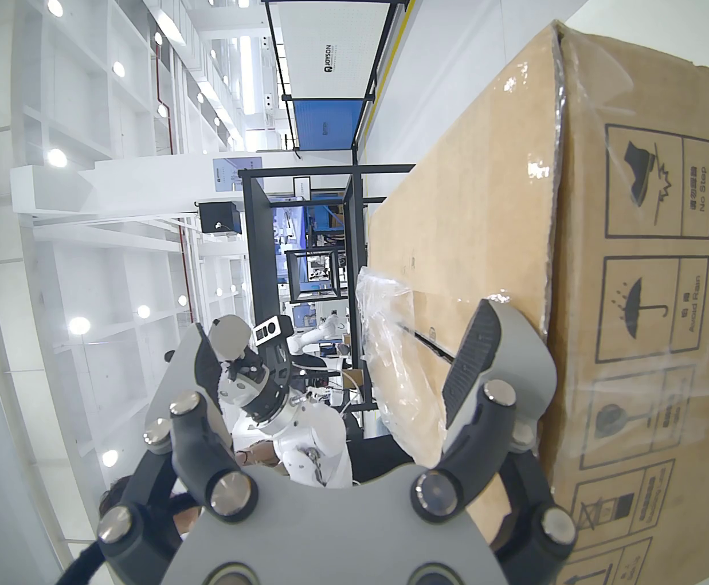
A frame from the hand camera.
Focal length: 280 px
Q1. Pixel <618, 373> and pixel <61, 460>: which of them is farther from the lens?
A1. pixel <61, 460>

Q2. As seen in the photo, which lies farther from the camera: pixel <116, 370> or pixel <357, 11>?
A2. pixel <116, 370>

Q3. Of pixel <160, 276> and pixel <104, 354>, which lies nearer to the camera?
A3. pixel <104, 354>

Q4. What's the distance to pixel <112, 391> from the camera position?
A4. about 3.18 m

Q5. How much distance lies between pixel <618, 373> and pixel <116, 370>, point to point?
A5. about 4.50 m

